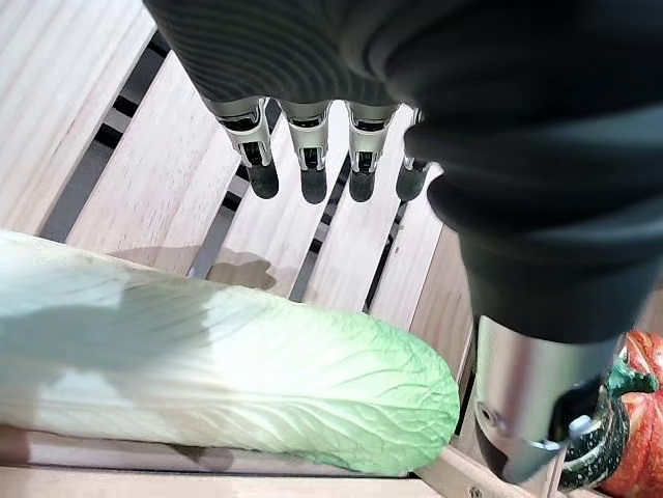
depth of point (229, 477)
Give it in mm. 130 mm
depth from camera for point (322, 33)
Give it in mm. 63 mm
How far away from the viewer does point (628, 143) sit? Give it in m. 0.039 m
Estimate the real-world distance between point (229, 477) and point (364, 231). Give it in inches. 7.8 in
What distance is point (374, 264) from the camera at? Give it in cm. 28.6 cm
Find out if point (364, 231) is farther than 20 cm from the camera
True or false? true
